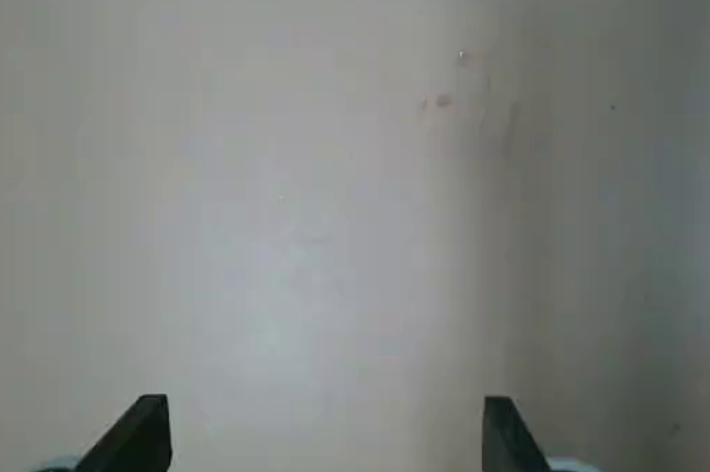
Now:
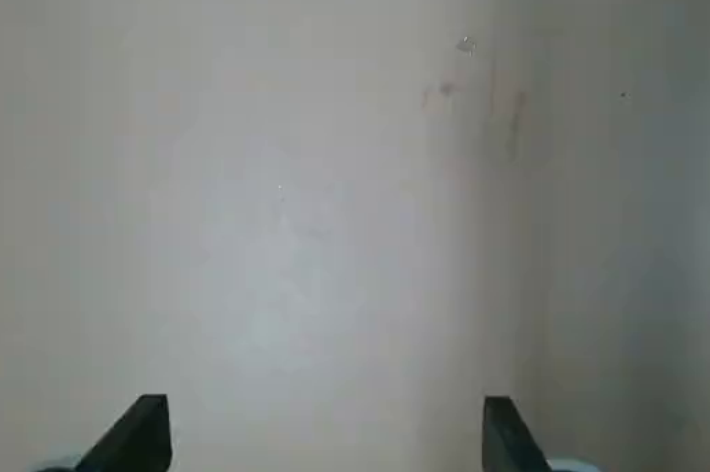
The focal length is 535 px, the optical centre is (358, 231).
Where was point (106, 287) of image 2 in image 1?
[110, 293]
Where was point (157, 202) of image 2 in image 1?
[161, 209]
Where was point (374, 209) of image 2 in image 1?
[373, 215]
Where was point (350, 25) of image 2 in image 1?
[349, 37]
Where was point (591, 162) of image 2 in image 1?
[584, 169]
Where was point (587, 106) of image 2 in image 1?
[579, 114]
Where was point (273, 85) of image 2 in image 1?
[275, 95]
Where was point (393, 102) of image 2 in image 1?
[391, 111]
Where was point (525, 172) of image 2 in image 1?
[520, 178]
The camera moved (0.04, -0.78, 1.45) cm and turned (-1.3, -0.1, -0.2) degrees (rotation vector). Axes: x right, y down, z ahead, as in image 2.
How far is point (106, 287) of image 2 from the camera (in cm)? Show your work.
In image 1: (110, 293)
Lens distortion: small
Corrected for the turn = (110, 293) rotated by (1.3, 0.1, 0.2) degrees = (112, 280)
Shift in y = 280 - 287 = -7 px, too small to triangulate
Estimated depth ≈ 63.9 cm
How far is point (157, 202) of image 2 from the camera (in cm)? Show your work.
In image 1: (161, 209)
Lens distortion: small
Corrected for the turn = (161, 209) rotated by (1.3, 0.1, 0.2) degrees = (162, 196)
Shift in y = 196 - 202 = -6 px, too small to triangulate
Estimated depth ≈ 61.9 cm
